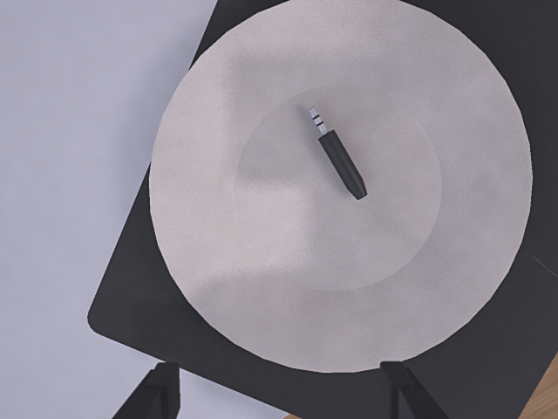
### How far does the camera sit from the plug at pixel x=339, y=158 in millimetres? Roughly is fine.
244

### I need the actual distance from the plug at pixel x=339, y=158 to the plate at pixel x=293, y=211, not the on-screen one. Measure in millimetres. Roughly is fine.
35

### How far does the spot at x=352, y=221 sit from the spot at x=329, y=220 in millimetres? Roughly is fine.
11

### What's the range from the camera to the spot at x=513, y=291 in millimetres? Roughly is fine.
270

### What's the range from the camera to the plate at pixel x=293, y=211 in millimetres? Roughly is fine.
258

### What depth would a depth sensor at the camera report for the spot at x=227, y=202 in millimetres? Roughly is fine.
255

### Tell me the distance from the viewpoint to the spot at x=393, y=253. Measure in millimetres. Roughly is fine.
262

